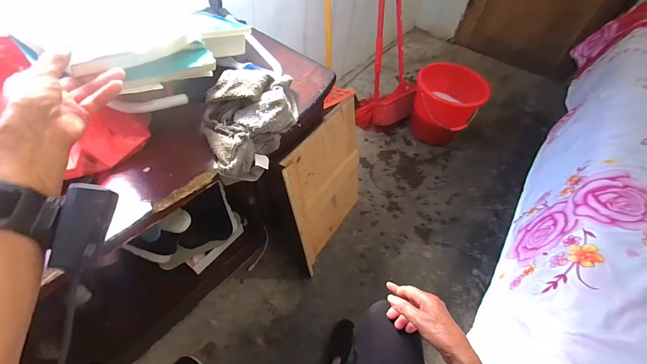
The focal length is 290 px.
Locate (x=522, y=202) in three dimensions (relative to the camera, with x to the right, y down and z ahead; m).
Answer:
(0.634, 0.066, 0.917)

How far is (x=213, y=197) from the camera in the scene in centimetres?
77.7

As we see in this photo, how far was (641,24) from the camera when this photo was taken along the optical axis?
51.83 inches

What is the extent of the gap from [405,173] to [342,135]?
509 millimetres

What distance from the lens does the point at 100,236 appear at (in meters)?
0.249

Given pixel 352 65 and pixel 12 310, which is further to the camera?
pixel 352 65

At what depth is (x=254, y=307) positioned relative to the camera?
89.5 cm

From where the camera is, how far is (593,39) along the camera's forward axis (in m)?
1.493

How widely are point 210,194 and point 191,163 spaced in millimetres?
319

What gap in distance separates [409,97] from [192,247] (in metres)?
1.184

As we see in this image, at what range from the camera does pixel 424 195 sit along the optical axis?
3.871 ft

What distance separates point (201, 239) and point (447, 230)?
0.894 m

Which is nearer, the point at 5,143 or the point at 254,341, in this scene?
the point at 5,143

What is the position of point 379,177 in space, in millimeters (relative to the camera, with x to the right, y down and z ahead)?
(242, -19, 1247)

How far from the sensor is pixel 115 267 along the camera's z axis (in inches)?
27.85

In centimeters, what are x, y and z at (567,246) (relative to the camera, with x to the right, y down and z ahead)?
(50.1, 13.2, 58.9)

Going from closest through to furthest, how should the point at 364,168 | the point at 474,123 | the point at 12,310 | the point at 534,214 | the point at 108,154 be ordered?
the point at 12,310
the point at 108,154
the point at 534,214
the point at 364,168
the point at 474,123

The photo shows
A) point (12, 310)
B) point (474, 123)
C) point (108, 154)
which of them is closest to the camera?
point (12, 310)

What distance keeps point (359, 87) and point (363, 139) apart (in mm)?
411

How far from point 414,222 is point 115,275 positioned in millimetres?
962

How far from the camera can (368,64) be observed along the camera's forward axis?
5.543 feet

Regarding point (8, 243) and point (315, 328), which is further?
point (315, 328)

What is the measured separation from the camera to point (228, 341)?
836mm
